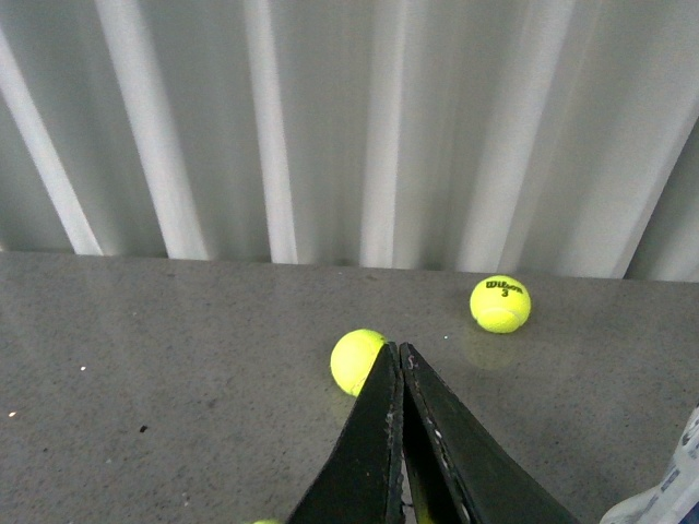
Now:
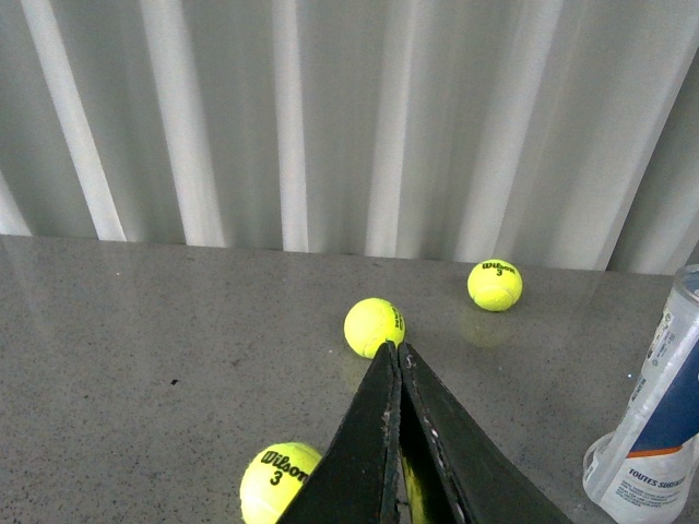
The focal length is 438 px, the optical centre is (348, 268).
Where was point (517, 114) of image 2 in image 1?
[526, 111]
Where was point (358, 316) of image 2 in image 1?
[346, 351]
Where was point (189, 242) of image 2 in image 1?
[170, 255]
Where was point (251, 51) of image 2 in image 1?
[224, 47]
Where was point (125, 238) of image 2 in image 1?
[101, 252]
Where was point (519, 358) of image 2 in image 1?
[526, 391]
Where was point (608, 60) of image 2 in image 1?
[634, 47]
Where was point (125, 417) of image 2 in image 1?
[85, 476]
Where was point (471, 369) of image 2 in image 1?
[472, 406]
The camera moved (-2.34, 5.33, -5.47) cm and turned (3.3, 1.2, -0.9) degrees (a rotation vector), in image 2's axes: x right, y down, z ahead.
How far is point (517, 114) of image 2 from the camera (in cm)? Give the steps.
Match in image 1: (526, 111)
Lens distortion: small
Without the rotation = (526, 111) rotated by (-3.3, -1.2, 0.9) degrees = (514, 143)
Parallax in y = 143 − 114 = 29 px
Pixels from centre = 143 − 268 = -125 px
Depth = (focal length × move down − pixels from centre × move ahead) / parallax = (438 × 5.33 − (-125) × (-5.47)) / 29 = (2334.54 − 683.75) / 29 = 1650.79 / 29 = 56.9 cm
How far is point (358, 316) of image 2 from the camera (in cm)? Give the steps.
Match in image 1: (346, 351)
Lens distortion: small
Without the rotation = (346, 351) rotated by (-3.3, -1.2, 0.9) degrees = (335, 377)
Parallax in y = 377 − 316 = 61 px
Pixels from centre = 377 − 268 = 109 px
Depth = (focal length × move down − pixels from centre × move ahead) / parallax = (438 × 5.33 − 109 × (-5.47)) / 61 = (2334.54 − (-596.23)) / 61 = 2930.77 / 61 = 48.0 cm
